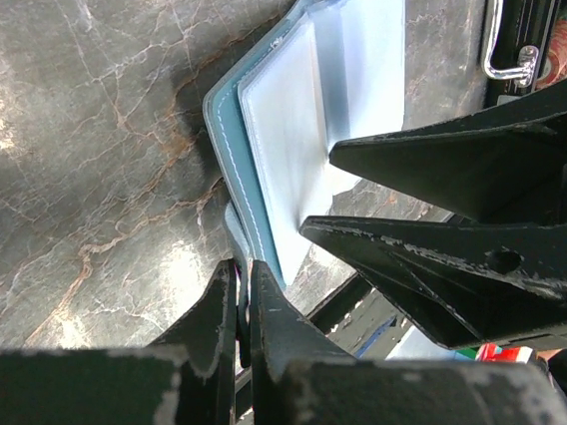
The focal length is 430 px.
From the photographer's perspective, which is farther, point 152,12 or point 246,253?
point 246,253

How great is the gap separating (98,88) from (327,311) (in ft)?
0.76

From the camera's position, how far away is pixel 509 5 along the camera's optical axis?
35.5 centimetres

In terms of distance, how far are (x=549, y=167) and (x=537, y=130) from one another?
0.02 metres

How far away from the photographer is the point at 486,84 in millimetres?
413

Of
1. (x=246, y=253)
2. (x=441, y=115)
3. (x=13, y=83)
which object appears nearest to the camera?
(x=13, y=83)

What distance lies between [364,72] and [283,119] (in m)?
0.07

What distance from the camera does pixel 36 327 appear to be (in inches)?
4.94

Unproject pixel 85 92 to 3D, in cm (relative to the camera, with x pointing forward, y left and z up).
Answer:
(11.6, 5.5, 3.3)

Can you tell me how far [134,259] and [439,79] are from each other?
0.26 m

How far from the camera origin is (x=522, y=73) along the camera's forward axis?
0.37 metres

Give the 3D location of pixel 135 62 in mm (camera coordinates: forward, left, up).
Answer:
(125, 44, 44)

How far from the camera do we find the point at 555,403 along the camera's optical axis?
33mm

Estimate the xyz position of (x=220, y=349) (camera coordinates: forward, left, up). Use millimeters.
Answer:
(75, 11, -24)

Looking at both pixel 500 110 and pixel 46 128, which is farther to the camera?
pixel 500 110

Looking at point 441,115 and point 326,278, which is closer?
point 326,278

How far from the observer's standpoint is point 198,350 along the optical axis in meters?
0.07

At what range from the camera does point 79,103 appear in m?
0.12

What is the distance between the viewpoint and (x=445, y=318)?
18.2 cm

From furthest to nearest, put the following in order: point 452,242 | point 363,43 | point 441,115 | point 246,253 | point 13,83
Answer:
point 441,115 → point 363,43 → point 246,253 → point 452,242 → point 13,83

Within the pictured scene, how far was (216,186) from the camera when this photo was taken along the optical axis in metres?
0.17

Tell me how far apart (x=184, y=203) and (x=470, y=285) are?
11.0 centimetres

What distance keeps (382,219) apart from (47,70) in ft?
0.40
